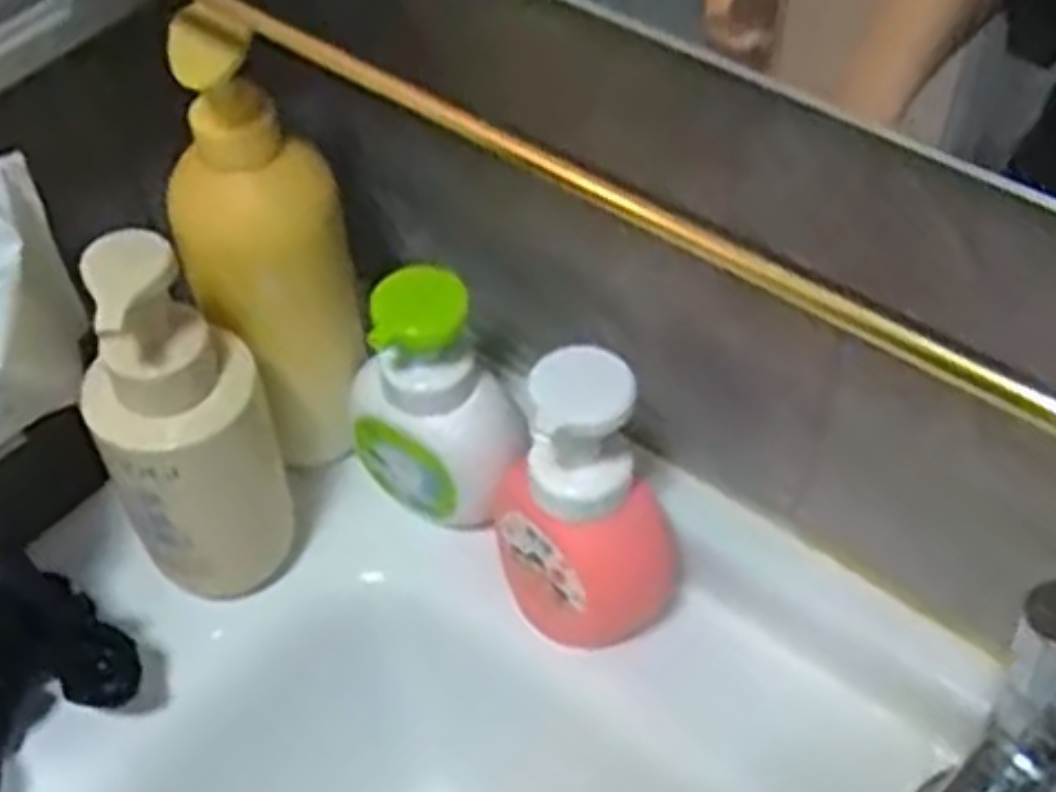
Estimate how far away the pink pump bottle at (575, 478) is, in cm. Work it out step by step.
Edge pixels: (542, 356), (612, 645)
True size ≈ 13.3 cm
Size in the image = √((612 − 542)² + (645 − 356)²) = 297 px
Focal length ≈ 1260 px
Distance from the camera = focal length × true size ÷ size in the image = 1260 × 13.3 ÷ 297 = 56.4 cm
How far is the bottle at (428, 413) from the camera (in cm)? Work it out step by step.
Edge pixels: (378, 283), (483, 527)
True size ≈ 12.6 cm
Size in the image = √((483 − 378)² + (527 − 283)²) = 266 px
Distance from the camera = focal length × true size ÷ size in the image = 1260 × 12.6 ÷ 266 = 59.7 cm
